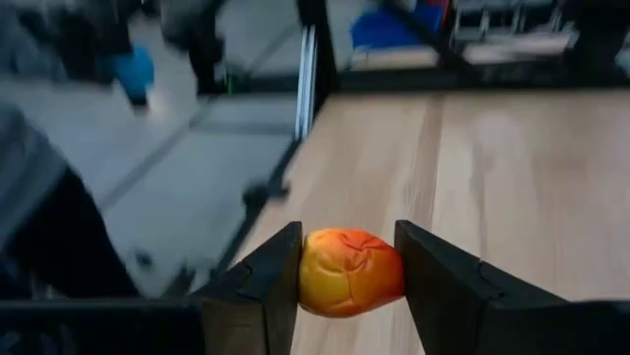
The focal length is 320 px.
Is the orange-red fruit at pixel 350,265 less than 43 mm away from the gripper tips or not? -> yes
